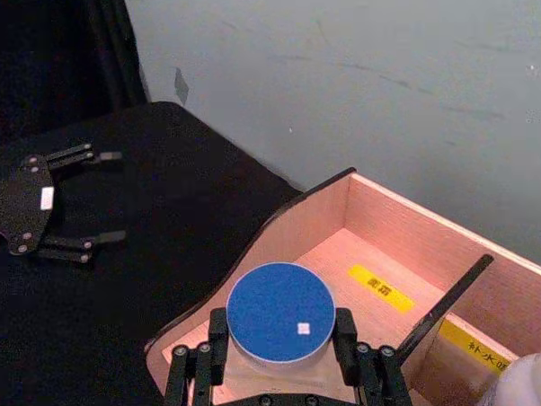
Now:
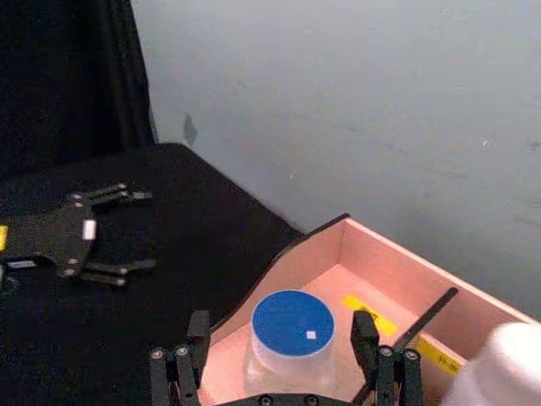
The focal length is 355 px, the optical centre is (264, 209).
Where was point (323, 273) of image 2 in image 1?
[326, 239]
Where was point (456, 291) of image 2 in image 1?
[490, 259]
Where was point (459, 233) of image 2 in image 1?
[491, 187]
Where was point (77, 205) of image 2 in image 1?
[33, 170]
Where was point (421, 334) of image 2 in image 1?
[447, 315]
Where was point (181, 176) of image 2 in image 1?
[173, 137]
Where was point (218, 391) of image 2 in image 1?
hidden
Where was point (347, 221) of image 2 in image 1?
[353, 176]
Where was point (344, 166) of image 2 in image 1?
[350, 113]
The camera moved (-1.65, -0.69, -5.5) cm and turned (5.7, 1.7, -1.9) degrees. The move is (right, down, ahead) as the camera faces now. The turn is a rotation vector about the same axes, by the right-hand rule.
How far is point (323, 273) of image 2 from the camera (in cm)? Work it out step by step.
Same point in image 1: (326, 239)
Lens distortion: small
Corrected for the turn = (326, 239) rotated by (-5.7, -1.7, 1.9) degrees = (314, 277)
Parallax in x = 314 - 323 = -9 px, too small to triangulate
Estimated depth ≈ 34.1 cm
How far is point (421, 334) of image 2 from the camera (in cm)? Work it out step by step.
Same point in image 1: (447, 315)
Lens distortion: small
Corrected for the turn = (447, 315) rotated by (-5.7, -1.7, 1.9) degrees = (436, 359)
Parallax in y = 359 - 334 = 25 px
Pixels from centre = 359 - 209 = 150 px
Depth = (focal length * move down - pixels from centre * move ahead) / parallax = (355 * (-0.69) - 150 * (-5.5)) / 25 = (-244.95 - (-825)) / 25 = 580.05 / 25 = 23.2 cm
